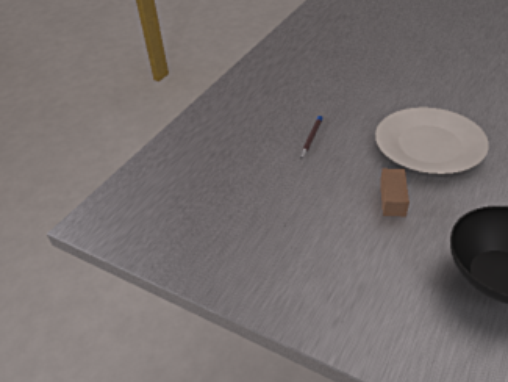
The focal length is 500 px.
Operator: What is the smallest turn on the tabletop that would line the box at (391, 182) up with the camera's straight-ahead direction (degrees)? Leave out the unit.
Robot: 10
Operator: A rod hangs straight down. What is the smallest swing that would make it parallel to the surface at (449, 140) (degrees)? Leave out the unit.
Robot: 88
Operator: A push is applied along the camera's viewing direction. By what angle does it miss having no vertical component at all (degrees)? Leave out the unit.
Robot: 43
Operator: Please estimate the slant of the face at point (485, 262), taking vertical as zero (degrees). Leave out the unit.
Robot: 89
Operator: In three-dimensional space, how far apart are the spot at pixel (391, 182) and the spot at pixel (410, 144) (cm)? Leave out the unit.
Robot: 13.3
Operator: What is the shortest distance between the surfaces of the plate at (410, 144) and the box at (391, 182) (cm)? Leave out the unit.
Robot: 2.1
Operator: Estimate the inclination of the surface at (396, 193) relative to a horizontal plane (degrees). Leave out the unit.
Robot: 1
